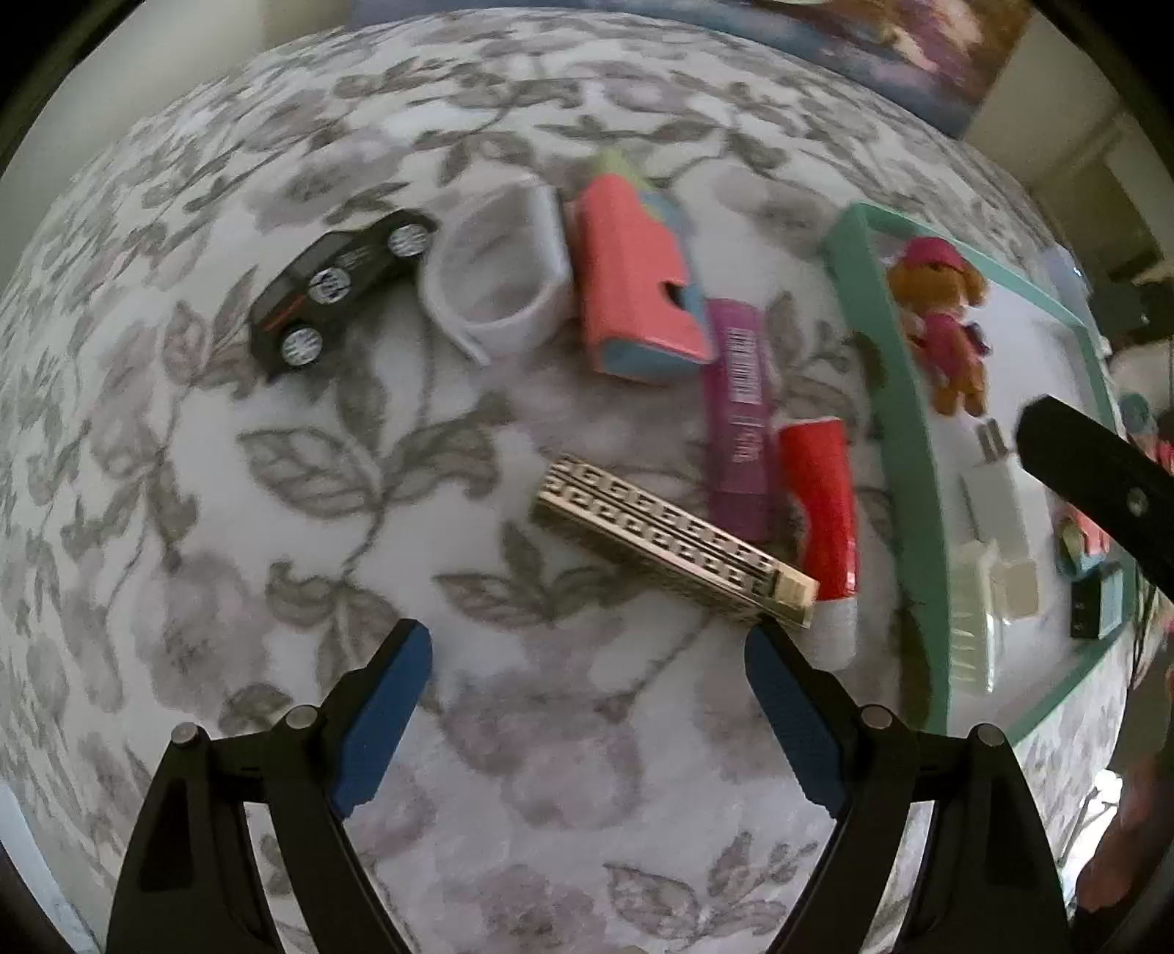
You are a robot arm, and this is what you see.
**Question:** Let me know the depth of the gold patterned bar.
A. 2 cm
B. 11 cm
C. 3 cm
D. 6 cm
**Answer:** B

**Question:** Given the purple lighter and the black toy car, return the one farther from the camera.
A. the purple lighter
B. the black toy car
**Answer:** A

**Question:** Verify: width of the gold patterned bar > 3 cm?
A. No
B. Yes
**Answer:** A

